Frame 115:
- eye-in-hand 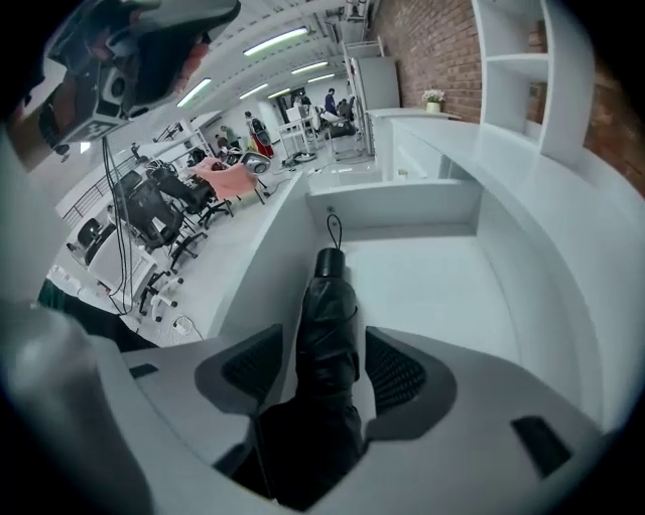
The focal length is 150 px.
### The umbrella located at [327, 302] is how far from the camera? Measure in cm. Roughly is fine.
13 centimeters.

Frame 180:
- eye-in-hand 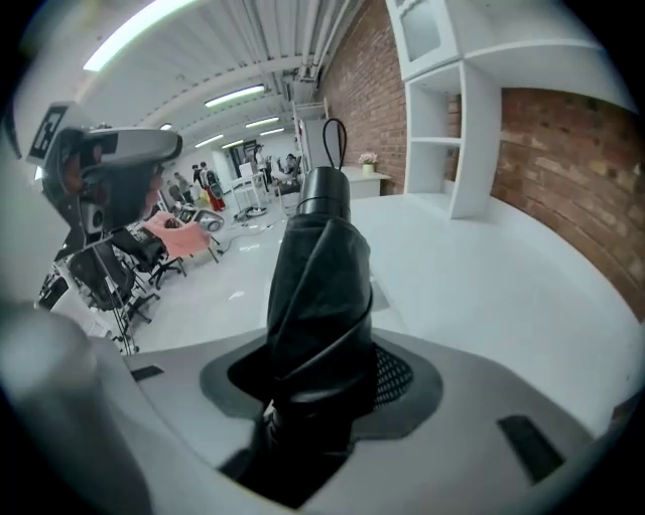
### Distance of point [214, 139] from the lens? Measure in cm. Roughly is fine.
345 centimeters.

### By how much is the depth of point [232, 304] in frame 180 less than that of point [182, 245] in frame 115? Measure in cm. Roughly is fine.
27 centimeters.

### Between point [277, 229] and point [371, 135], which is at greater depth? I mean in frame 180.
Point [277, 229].

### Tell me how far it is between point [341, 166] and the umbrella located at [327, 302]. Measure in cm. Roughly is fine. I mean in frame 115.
241 centimeters.

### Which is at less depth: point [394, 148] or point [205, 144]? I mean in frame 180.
Point [394, 148].

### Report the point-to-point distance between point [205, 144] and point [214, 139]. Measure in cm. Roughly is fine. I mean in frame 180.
34 centimeters.

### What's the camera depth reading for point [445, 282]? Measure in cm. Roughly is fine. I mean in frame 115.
16 centimeters.

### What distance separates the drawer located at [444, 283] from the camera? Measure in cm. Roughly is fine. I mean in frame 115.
16 centimeters.

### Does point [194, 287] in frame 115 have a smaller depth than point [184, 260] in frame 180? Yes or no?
Yes.

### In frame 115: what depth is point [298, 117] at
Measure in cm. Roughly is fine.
238 centimeters.

